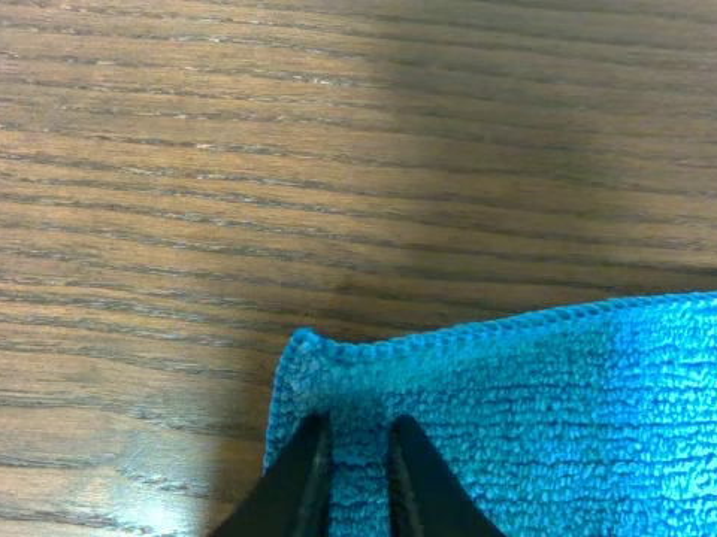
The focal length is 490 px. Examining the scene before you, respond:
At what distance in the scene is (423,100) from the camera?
0.112 meters

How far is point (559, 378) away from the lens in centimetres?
9.8

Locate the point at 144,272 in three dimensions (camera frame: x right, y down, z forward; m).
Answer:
(-0.046, 0.001, 0.104)

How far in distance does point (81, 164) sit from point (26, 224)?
0.057 ft

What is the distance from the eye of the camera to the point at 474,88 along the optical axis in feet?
0.369

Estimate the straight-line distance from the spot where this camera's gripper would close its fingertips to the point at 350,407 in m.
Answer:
0.006

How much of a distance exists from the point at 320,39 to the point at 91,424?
0.323 ft

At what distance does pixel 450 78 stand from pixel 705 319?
76 millimetres

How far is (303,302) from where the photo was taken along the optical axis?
0.104 metres

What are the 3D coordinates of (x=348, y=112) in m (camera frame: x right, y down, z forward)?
(-0.002, -0.036, 0.111)

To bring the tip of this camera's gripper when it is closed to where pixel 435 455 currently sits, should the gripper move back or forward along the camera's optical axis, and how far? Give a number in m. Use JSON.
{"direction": "back", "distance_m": 0.020}

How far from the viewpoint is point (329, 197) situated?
0.353ft

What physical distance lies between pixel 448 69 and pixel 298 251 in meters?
0.055

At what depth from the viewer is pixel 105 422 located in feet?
0.324

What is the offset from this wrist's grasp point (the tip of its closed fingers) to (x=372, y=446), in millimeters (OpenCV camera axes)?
(4, 2, 2)

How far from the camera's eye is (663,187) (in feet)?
0.361

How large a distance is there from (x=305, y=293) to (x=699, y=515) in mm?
92

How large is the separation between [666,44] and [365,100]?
2.92 inches

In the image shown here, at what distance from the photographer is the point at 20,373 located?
10.0cm

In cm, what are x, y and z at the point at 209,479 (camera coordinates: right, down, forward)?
(-3.0, 4.3, 9.8)

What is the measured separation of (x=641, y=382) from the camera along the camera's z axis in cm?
9.8

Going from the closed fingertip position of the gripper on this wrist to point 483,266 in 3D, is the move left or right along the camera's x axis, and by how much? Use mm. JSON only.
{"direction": "right", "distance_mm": 29}
